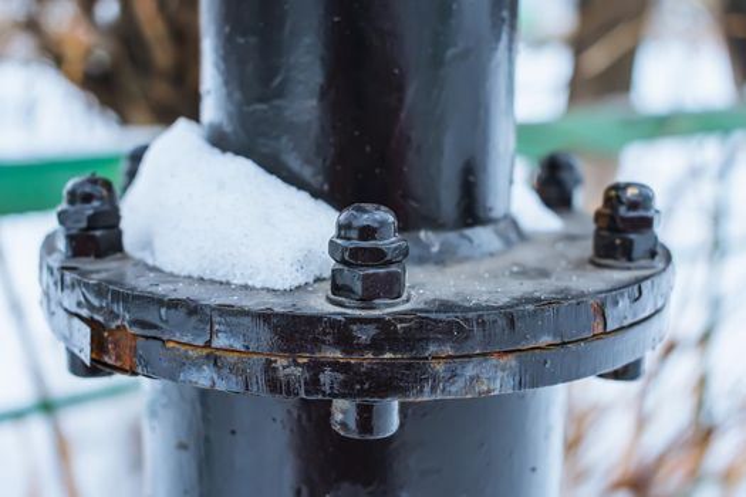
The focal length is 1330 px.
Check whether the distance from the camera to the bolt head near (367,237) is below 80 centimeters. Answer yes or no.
yes
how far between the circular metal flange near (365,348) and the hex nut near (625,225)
15 centimeters
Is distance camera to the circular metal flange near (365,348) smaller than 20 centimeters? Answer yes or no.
no
